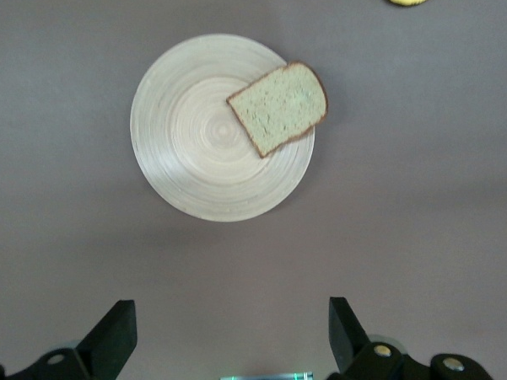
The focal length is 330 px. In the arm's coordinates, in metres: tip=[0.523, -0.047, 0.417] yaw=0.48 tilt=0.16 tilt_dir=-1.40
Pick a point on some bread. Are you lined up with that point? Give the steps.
Bread: at (279, 108)
Spot straight below the gripper: (260, 161)
Error right in the picture: about 0.032 m
Error up in the picture: about 0.090 m
Picture right, in the arm's axes = (cos(yaw), sin(yaw)) = (cos(0.48), sin(0.48)) = (0.887, 0.462)
Picture up, in the arm's axes = (-sin(yaw), cos(yaw)) = (-0.462, 0.887)
Move = error right * picture right + error up * picture up = 0.032 * (0.887, 0.462) + 0.090 * (-0.462, 0.887) = (-0.013, 0.095) m
Target = tip + move = (0.523, -0.047) + (-0.013, 0.095) = (0.510, 0.048) m
Length of the move = sqrt((-0.013)^2 + 0.095^2) = 0.096 m
Lined up (within 0.02 m)? 0.096 >= 0.02, so no
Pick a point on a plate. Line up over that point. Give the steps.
Plate: at (193, 152)
Spot straight below the gripper: (260, 161)
Error right in the picture: about -0.116 m
Error up in the picture: about 0.015 m
Picture right, in the arm's axes = (cos(yaw), sin(yaw)) = (cos(0.48), sin(0.48)) = (0.887, 0.462)
Picture up, in the arm's axes = (-sin(yaw), cos(yaw)) = (-0.462, 0.887)
Move = error right * picture right + error up * picture up = -0.116 * (0.887, 0.462) + 0.015 * (-0.462, 0.887) = (-0.110, -0.040) m
Target = tip + move = (0.523, -0.047) + (-0.110, -0.040) = (0.413, -0.087) m
Length of the move = sqrt((-0.110)^2 + (-0.040)^2) = 0.117 m
Lined up before moving (within 0.02 m)? 0.117 >= 0.02, so no
